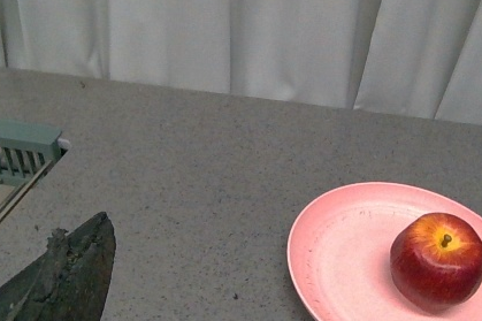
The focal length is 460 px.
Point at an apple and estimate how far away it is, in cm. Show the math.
Location: (438, 252)
Opposite edges: (404, 296), (472, 227)
Size in the image = sqrt((472 - 404)^2 + (296 - 227)^2) = 97 px
Physical size ≈ 8.4 cm
Depth = focal length * physical size / size in the image = 460 * 8.4 / 97 = 39.8 cm
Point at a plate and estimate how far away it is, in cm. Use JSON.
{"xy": [342, 235], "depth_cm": 48.7}
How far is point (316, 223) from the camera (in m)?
0.487
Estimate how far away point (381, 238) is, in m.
0.486
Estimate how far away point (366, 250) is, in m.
0.471
